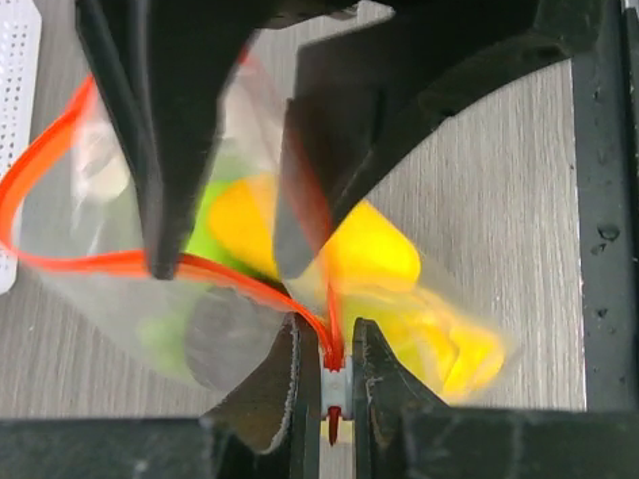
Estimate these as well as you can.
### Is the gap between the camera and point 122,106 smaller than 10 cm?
No

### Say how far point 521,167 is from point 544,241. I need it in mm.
60 mm

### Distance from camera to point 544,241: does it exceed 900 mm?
No

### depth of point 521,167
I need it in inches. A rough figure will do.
16 in

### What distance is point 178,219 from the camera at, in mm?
141 mm

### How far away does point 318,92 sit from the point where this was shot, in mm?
167 mm

